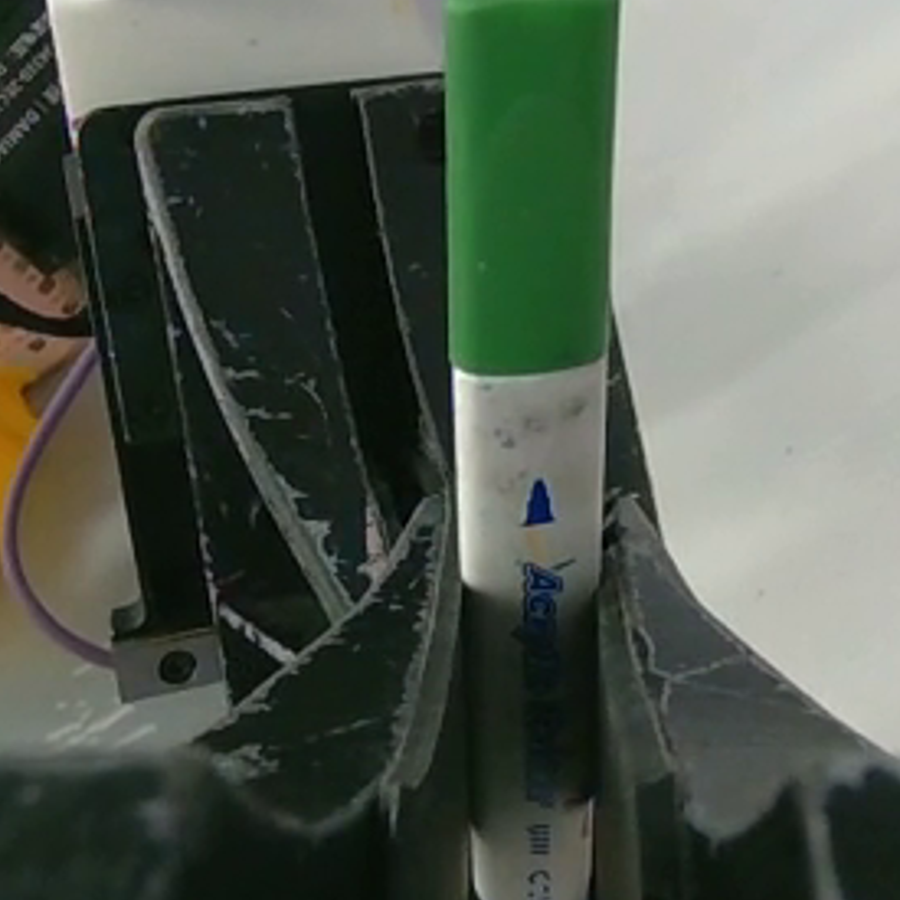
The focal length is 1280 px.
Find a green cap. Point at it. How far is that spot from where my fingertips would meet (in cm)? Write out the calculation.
Where the fingertips would meet: pixel (537, 515), depth ≈ 14.9 cm
Green cap: pixel (528, 21), depth ≈ 8.4 cm
Forward = object depth - fingertip depth = 8.4 - 14.9 = -6.5 cm
Right of the fingertips ≈ 0.0 cm
Down from the fingertips ≈ -4.0 cm
Total distance = √(forward² + right² + down²) = √((-6.5)² + 0.0² + (-4.0)²) = 7.6 cm
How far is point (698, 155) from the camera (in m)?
0.620
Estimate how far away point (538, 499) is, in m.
0.110
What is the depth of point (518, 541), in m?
0.113
